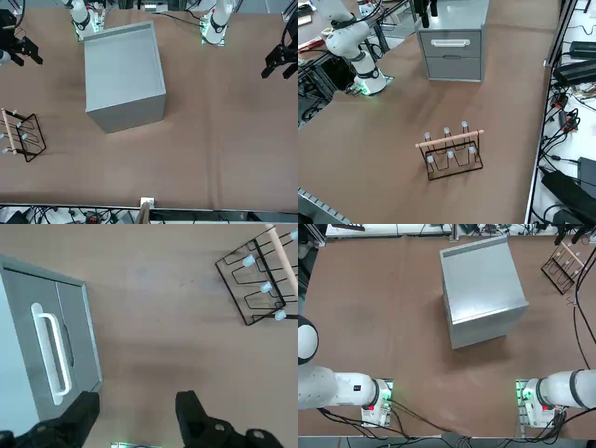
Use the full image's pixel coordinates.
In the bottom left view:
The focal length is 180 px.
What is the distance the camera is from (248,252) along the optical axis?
539mm

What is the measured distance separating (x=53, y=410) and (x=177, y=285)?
465mm

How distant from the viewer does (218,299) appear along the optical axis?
22.37 inches

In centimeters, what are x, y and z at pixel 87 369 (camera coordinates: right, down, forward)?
(-18.7, 9.4, 53.6)

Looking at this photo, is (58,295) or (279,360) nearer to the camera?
(58,295)

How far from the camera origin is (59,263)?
56.3 cm

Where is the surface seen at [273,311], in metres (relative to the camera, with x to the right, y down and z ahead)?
(0.389, -0.083, 0.565)

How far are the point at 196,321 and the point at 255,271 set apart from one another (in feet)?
0.765

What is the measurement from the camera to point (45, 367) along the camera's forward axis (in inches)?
13.27

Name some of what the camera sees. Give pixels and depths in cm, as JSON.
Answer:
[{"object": "pale bar handle", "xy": [50, 357], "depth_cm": 34.7}]

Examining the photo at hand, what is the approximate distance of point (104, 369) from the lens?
621 millimetres

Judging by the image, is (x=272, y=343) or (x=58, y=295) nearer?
(x=58, y=295)

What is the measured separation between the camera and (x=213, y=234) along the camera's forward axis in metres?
0.535

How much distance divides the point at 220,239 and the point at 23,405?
2.076ft

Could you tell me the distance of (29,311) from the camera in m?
0.314

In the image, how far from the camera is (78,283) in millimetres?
527

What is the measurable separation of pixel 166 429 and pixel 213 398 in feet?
0.682

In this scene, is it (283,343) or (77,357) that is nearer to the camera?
(77,357)
